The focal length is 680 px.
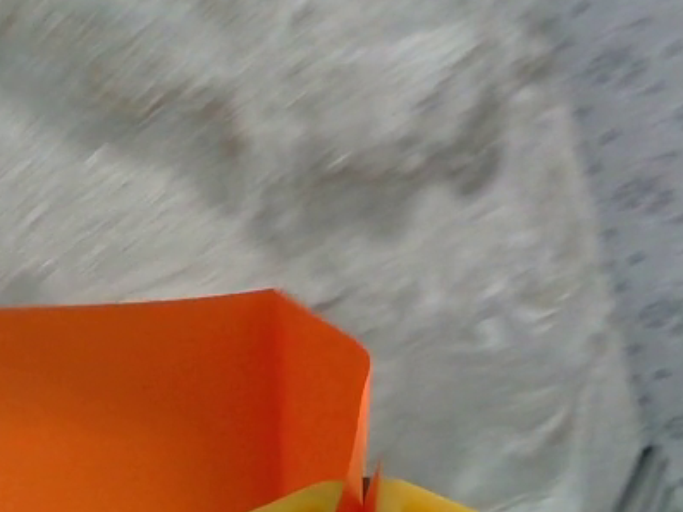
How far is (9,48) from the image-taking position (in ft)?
0.656

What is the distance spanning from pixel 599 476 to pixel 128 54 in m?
0.461

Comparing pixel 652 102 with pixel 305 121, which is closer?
pixel 305 121

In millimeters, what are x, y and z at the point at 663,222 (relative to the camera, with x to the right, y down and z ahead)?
(288, -30, 599)

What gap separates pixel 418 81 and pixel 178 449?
0.254 meters

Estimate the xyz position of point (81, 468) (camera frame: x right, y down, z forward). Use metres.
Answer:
(-0.073, 0.060, 0.188)

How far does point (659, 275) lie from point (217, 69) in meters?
0.495

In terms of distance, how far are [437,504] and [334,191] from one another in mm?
237

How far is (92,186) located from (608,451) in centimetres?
47.4

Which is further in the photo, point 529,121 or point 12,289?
point 529,121

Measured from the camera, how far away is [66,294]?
203 millimetres

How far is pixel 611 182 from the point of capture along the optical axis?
61.5cm

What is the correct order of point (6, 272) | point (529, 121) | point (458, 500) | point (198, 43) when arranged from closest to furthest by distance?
point (6, 272), point (198, 43), point (458, 500), point (529, 121)

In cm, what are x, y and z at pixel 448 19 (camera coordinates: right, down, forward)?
(6.6, -14.7, 42.0)

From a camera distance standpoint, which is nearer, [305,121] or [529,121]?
[305,121]

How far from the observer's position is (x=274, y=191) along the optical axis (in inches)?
10.99

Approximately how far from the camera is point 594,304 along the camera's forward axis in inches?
21.83

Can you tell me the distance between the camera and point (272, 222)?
0.276m

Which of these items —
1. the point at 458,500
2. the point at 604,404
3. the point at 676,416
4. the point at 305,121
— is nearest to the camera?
the point at 305,121

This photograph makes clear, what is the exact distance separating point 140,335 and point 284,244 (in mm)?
88

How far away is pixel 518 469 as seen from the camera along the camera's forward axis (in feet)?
1.358

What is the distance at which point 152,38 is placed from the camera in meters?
0.241

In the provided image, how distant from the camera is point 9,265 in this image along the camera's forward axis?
0.191 m
